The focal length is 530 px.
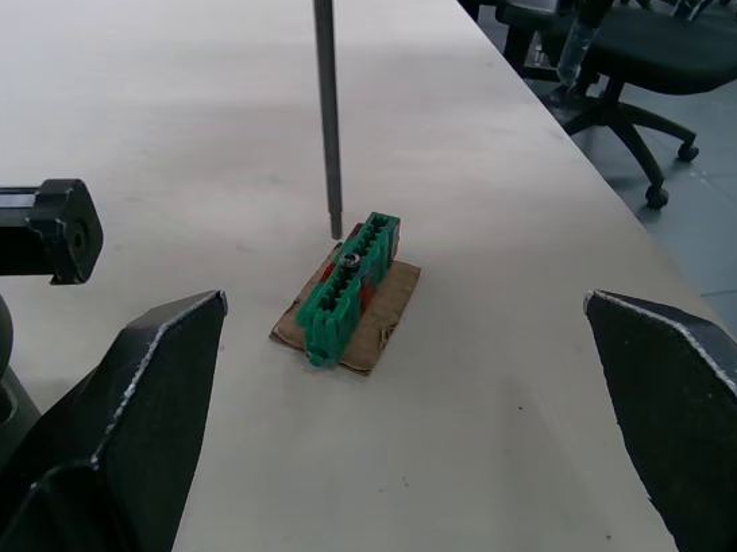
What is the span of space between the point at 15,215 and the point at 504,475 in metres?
0.099

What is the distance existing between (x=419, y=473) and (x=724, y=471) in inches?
2.32

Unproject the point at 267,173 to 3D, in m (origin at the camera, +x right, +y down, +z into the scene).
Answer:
(-0.037, -0.037, 0.194)

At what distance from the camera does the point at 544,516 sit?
0.339ft

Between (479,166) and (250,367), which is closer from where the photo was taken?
(250,367)

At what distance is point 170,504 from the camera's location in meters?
0.073

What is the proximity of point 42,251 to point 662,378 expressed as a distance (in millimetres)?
89

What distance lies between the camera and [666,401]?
0.249 ft

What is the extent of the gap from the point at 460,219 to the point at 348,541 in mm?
108

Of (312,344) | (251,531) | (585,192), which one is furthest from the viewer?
(585,192)

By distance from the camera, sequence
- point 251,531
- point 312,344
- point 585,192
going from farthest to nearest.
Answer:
1. point 585,192
2. point 312,344
3. point 251,531

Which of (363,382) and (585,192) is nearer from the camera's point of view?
(363,382)

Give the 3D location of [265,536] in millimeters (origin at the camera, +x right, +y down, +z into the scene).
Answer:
(-20, 49, 100)

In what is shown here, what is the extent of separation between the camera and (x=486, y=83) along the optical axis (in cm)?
26.3

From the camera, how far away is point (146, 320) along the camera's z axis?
7.8cm

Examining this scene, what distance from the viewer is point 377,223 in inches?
5.77

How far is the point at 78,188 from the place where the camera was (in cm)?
7.7

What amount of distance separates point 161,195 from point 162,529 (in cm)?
13.7

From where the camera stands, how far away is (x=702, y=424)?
68 mm

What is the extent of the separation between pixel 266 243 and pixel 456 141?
0.318 feet

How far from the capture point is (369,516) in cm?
10.3

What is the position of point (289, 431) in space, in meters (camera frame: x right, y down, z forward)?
(-0.017, 0.034, 0.117)

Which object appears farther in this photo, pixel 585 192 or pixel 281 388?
pixel 585 192
